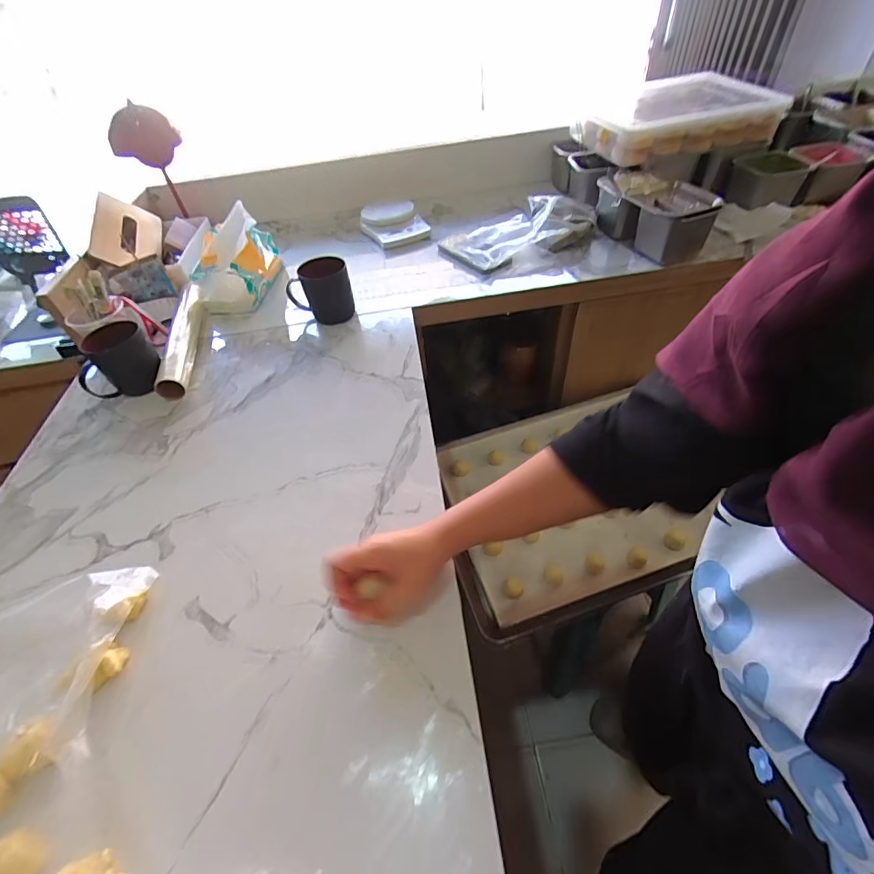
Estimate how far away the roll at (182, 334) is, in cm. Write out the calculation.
Opposite edges: (198, 285), (167, 399)
Physical size ≈ 21.3 cm
Apparent size = sqrt((198 - 167)^2 + (399 - 285)^2) = 118 px
Focal length ≈ 430 px
Distance = focal length * physical size / apparent size = 430 * 21.3 / 118 = 77.6 cm
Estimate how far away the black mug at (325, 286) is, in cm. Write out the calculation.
Opposite edges: (326, 255), (326, 325)
Physical size ≈ 12.6 cm
Apparent size = 325 - 255 = 70 px
Distance = focal length * physical size / apparent size = 430 * 12.6 / 70 = 77.4 cm
